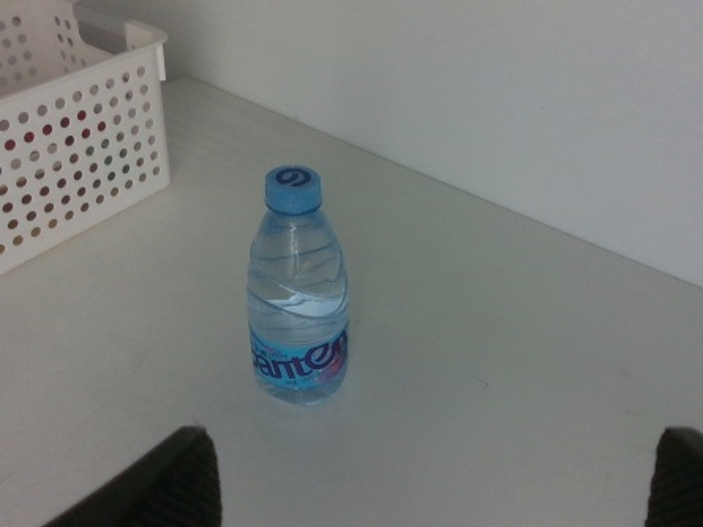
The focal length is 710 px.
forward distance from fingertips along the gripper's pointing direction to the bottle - 284 millimeters
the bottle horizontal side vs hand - Left
